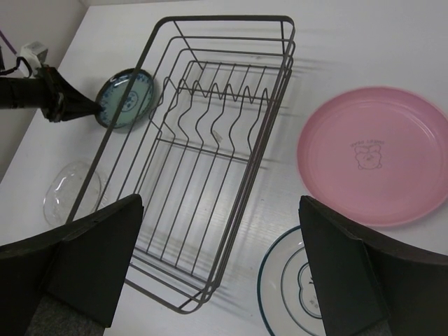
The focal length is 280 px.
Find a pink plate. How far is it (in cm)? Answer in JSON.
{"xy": [372, 148], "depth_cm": 38.7}
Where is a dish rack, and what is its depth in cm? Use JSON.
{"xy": [221, 68], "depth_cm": 53.6}
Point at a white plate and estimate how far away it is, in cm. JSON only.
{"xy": [288, 304], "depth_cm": 36.3}
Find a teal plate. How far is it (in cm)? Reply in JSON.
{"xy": [119, 83], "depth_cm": 61.9}
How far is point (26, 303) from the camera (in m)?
0.066
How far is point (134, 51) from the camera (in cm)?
64.7
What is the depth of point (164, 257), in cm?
45.6
